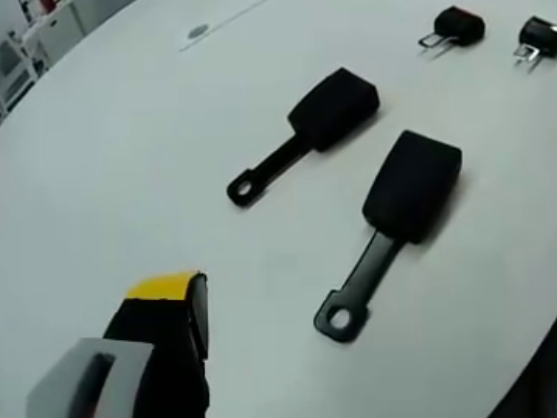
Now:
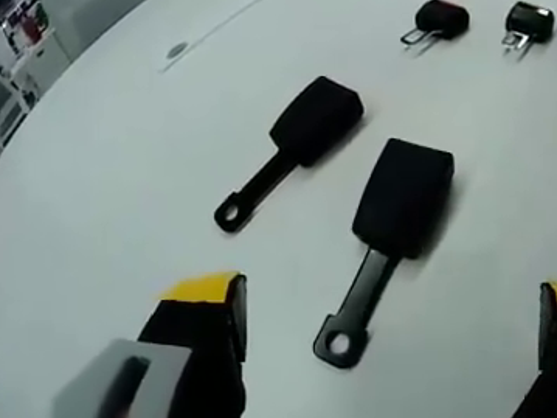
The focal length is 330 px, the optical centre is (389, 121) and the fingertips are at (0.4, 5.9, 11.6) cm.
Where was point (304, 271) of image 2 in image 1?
[312, 247]
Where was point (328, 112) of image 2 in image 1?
[346, 102]
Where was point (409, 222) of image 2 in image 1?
[416, 209]
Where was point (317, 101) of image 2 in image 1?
[336, 91]
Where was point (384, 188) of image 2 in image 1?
[394, 176]
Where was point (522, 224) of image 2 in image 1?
[522, 221]
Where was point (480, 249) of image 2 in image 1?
[483, 240]
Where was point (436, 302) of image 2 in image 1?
[436, 286]
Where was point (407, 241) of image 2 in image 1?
[412, 227]
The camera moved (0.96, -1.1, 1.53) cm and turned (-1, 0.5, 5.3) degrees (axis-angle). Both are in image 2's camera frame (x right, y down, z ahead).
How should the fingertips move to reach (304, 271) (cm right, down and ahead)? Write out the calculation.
Same point in image 1: (312, 247)
Lens distortion: too large to triangulate
Estimated depth ≈ 20.5 cm
Right of the camera ≈ -5.8 cm
Down from the camera ≈ 10.3 cm
Offset = (right, down, depth) - fingertips = (-5.8, 10.3, 20.5) - (0.4, 5.9, 11.6) = (-6.2, 4.4, 8.9) cm
Between the fingers? no
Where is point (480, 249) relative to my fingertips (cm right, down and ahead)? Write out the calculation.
Same point in image 1: (483, 240)
Lens distortion: too large to triangulate
Estimated depth ≈ 20.1 cm
Right of the camera ≈ 6.0 cm
Down from the camera ≈ 8.5 cm
Offset = (right, down, depth) - fingertips = (6.0, 8.5, 20.1) - (0.4, 5.9, 11.6) = (5.6, 2.6, 8.5) cm
Between the fingers? no
